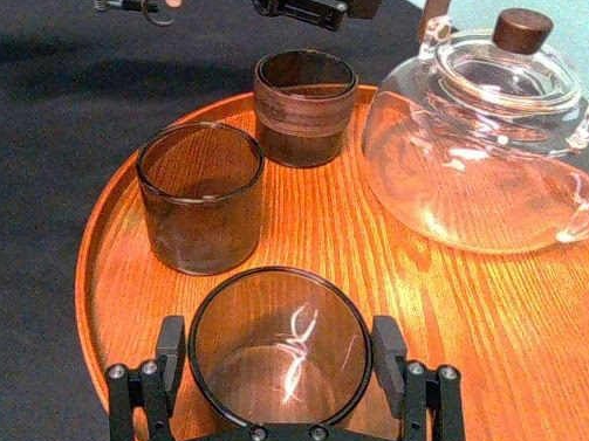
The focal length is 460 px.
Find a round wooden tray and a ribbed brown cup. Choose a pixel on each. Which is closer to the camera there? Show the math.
Round wooden tray: pixel (536, 325), depth: about 24.1 cm
Ribbed brown cup: pixel (308, 125), depth: about 30.7 cm
Compare the depths: 24.1 < 30.7
Closer: round wooden tray
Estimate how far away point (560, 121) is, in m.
0.23
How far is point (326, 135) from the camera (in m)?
0.32
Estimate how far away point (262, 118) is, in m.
0.32
